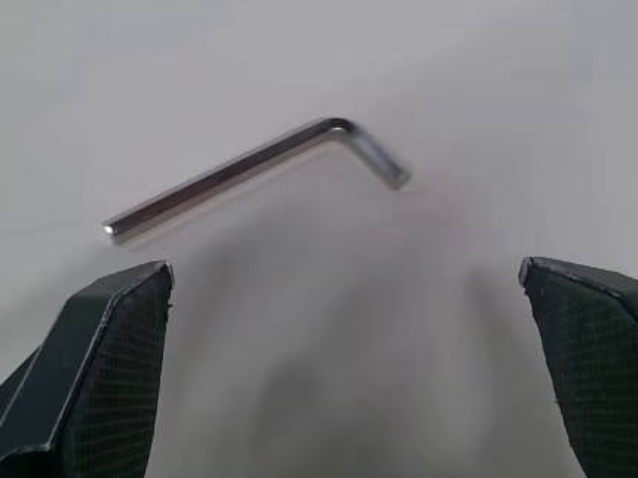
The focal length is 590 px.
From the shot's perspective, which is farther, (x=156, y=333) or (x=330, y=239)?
(x=330, y=239)

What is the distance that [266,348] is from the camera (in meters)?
0.113

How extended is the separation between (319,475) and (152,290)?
4.3 centimetres

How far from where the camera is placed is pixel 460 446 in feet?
0.342

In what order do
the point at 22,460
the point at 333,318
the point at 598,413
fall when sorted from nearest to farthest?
1. the point at 22,460
2. the point at 598,413
3. the point at 333,318

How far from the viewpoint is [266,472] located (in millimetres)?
98

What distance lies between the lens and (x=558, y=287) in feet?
0.304

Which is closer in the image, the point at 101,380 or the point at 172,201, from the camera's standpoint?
the point at 101,380

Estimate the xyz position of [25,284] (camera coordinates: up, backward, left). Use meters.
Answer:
(-0.009, -0.115, 0.059)

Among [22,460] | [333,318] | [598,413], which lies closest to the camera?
[22,460]

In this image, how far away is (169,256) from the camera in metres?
0.123

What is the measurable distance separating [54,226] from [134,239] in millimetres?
18

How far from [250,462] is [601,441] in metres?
0.054

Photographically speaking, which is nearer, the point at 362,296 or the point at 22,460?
the point at 22,460

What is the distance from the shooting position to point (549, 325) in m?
0.095

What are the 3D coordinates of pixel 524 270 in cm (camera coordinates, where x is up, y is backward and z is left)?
(-0.6, -10.8, -3.6)

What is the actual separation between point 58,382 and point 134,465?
0.064 ft

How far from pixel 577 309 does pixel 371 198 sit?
59 millimetres

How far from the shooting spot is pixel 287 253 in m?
0.127

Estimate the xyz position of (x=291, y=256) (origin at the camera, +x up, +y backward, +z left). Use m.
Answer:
(-0.004, -0.126, 0.006)

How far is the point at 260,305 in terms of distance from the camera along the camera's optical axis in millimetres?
118

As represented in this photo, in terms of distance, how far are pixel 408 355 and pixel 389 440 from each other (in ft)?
0.056

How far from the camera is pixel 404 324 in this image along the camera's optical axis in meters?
0.118
